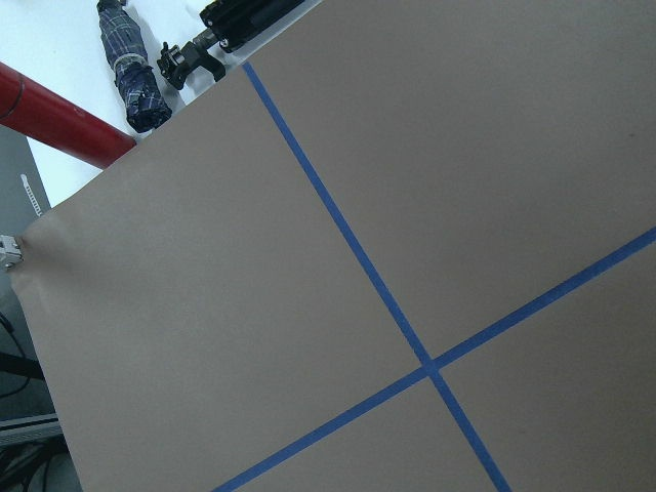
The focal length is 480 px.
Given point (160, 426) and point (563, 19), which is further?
point (160, 426)

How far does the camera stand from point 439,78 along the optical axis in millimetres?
480

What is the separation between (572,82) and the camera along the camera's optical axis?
1.441 feet

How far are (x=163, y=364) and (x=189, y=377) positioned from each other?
1.41 inches

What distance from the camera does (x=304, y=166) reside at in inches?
20.08

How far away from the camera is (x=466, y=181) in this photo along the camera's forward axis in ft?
1.486

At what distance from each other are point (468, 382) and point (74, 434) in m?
0.437

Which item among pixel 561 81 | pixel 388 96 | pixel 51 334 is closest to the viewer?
pixel 561 81

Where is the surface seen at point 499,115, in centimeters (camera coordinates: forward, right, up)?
(45.5, 16.3, 12.7)

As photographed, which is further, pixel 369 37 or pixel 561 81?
pixel 369 37

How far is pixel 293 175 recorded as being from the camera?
20.16 inches

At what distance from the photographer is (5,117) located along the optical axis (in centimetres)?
52.9

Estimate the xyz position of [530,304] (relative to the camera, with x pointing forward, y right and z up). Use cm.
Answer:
(41.6, 17.6, -4.9)

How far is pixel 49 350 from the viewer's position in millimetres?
570

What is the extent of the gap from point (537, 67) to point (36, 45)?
0.803 metres

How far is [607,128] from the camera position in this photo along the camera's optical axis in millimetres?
423

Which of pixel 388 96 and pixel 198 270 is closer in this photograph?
pixel 388 96

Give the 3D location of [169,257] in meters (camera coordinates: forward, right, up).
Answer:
(0.542, -0.181, -0.010)

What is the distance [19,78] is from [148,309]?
0.296 m

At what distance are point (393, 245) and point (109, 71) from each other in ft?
1.844

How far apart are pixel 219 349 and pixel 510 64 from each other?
40.8 cm

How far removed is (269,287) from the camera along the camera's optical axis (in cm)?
49.7

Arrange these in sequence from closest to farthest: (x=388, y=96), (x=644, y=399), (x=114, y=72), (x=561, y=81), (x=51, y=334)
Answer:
1. (x=644, y=399)
2. (x=561, y=81)
3. (x=388, y=96)
4. (x=51, y=334)
5. (x=114, y=72)
